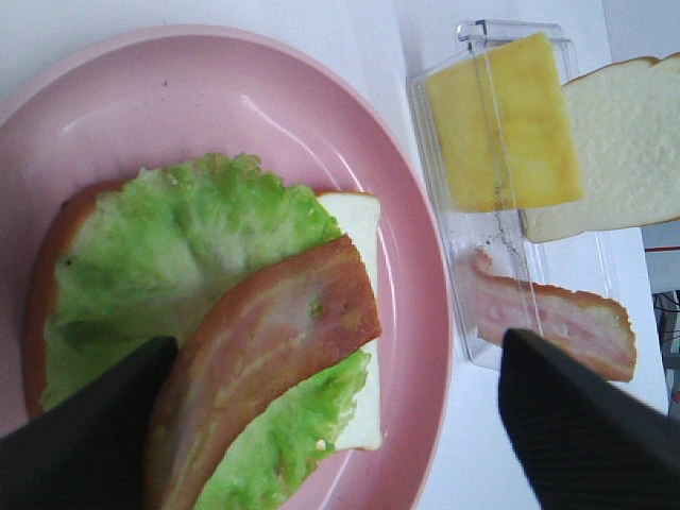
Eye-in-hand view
(1) From the camera, how far is the surface at (472, 189)?
Solution: 28.7 centimetres
(2) Depth to the surface at (164, 152), please.
Solution: 18.1 centimetres
(3) Any idea how far the surface at (90, 58) is from the surface at (483, 27)?
Solution: 20.2 centimetres
(4) Which is nearer to the camera, would you say: the surface at (483, 27) or the surface at (105, 235)?
Solution: the surface at (105, 235)
